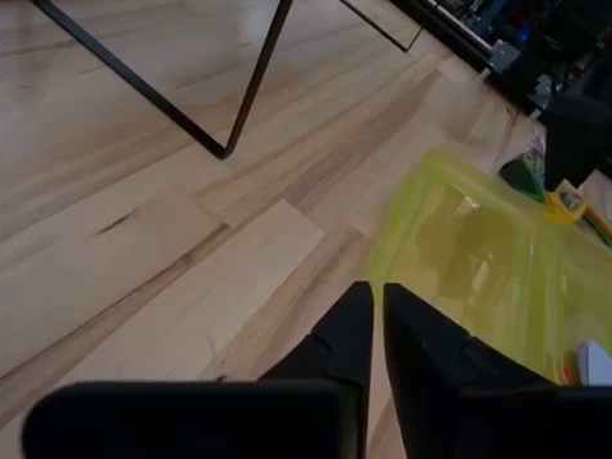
more distant of point [232, 98] / point [179, 371]: Point [232, 98].
point [209, 134] camera depth: 31.6cm.
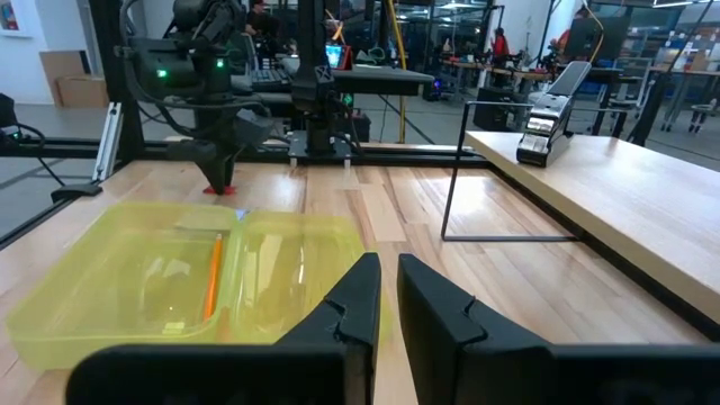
more distant of point [249, 118] / point [640, 214]: Point [249, 118].
point [500, 32] camera depth: 420.9cm.
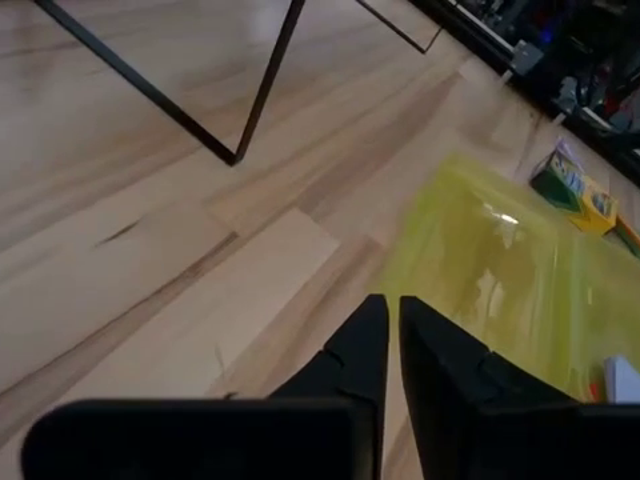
more distant of point [510, 174] / point [434, 299]: Point [510, 174].
point [131, 59] camera depth: 32.8cm.
